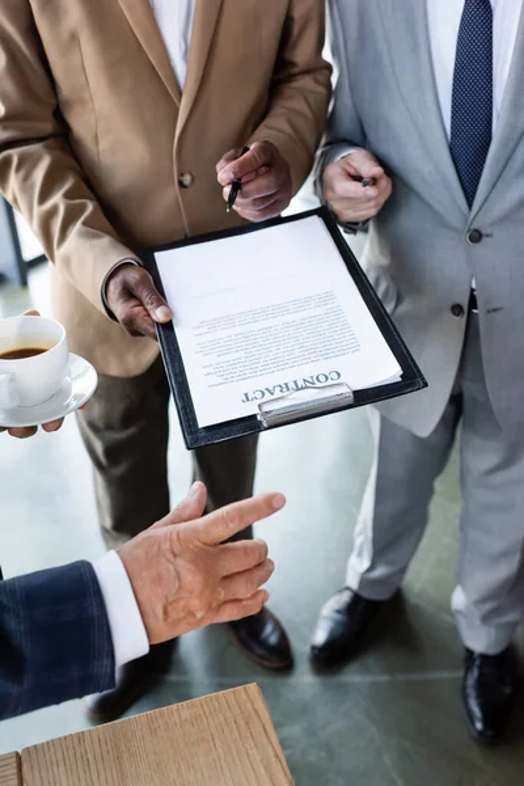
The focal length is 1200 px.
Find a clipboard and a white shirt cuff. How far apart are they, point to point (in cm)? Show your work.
Clipboard: pixel (290, 401), depth ≈ 122.7 cm
White shirt cuff: pixel (121, 609), depth ≈ 112.8 cm
Difference across the image ≈ 25.2 cm
Depth difference = 122.7 - 112.8 = 9.9 cm
Total distance = √(difference across the image² + depth difference²) = √(25.2² + 9.9²) = 27.1 cm
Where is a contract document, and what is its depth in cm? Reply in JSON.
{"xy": [270, 320], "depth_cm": 133.5}
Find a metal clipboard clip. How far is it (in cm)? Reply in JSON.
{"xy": [305, 404], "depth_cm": 122.2}
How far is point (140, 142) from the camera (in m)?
1.47
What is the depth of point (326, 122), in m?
1.59
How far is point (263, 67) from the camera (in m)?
1.50
